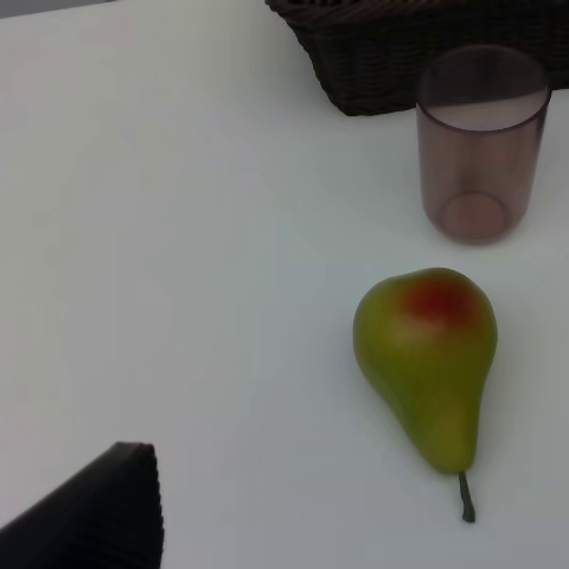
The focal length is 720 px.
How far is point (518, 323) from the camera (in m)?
0.40
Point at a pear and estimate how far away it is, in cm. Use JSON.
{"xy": [426, 337], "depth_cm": 33.4}
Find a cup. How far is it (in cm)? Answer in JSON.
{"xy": [484, 95], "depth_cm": 39.2}
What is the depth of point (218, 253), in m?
0.44
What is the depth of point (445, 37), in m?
0.45
